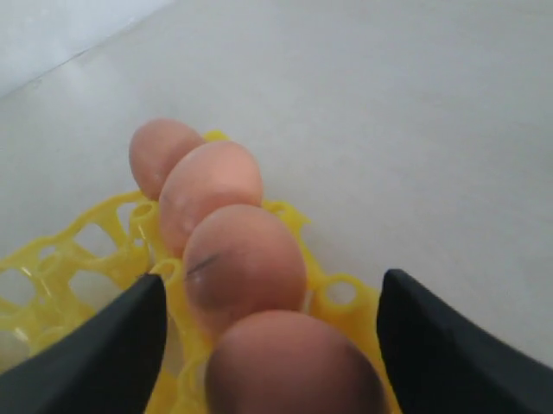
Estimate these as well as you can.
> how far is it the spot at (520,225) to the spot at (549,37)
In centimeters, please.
That's roughly 15 cm.
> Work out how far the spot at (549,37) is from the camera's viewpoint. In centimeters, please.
Roughly 26 cm.
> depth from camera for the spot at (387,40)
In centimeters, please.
Depth: 33 cm.
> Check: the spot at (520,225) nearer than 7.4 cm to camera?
nope
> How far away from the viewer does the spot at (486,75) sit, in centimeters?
Somewhere near 25 cm.
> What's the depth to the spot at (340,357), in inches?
I'd estimate 4 in.
